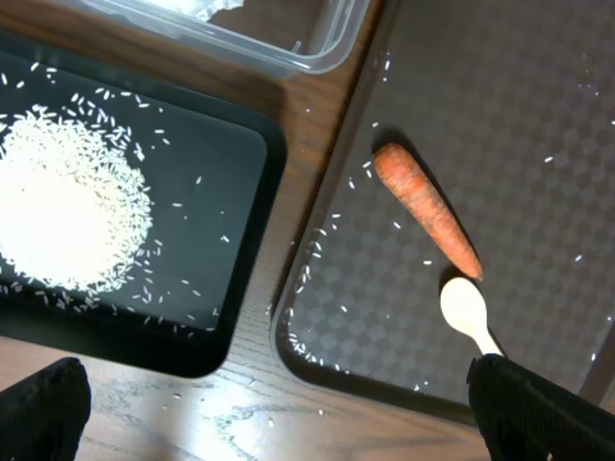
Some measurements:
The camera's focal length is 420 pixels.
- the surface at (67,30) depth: 26.5 centimeters
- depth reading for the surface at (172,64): 28.0 centimeters
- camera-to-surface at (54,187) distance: 27.9 centimeters
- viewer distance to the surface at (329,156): 31.1 centimeters
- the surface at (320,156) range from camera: 30.9 centimeters
